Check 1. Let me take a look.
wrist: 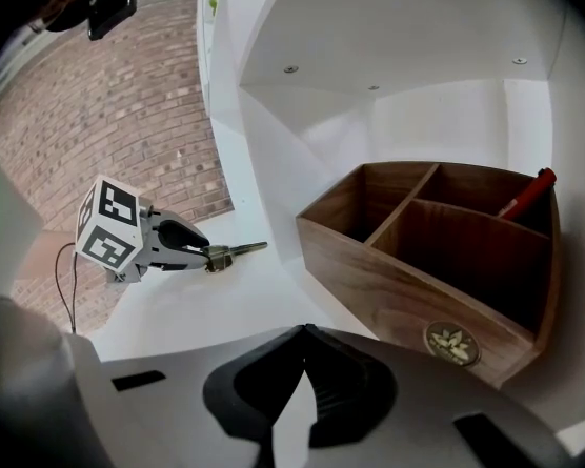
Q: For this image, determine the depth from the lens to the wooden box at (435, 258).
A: 3.3 inches
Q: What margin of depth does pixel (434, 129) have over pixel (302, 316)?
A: 2.5 inches
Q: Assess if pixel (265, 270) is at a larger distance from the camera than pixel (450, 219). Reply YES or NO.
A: YES
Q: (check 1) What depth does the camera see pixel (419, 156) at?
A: 10.1 inches
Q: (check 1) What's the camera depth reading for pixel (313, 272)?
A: 7.2 inches
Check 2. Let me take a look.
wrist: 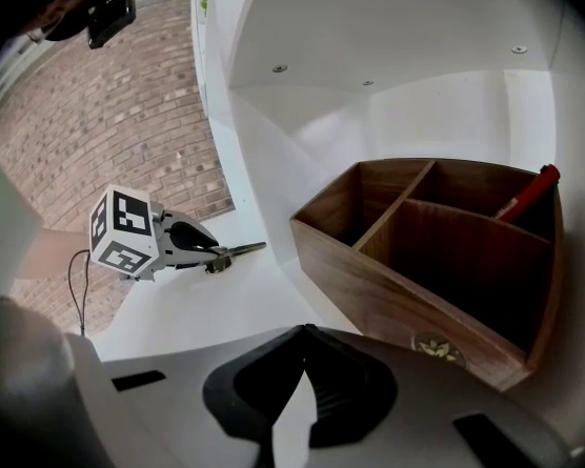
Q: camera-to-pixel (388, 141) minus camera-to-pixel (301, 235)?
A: 5.7 inches
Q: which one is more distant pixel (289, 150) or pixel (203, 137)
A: Pixel (203, 137)
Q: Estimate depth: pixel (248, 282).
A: 8.8 inches
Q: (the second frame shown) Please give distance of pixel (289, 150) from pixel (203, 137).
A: 34.3 inches
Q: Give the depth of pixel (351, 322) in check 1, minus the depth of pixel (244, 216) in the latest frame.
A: -19.7 inches
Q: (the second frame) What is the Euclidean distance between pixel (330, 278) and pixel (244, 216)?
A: 21.8 inches
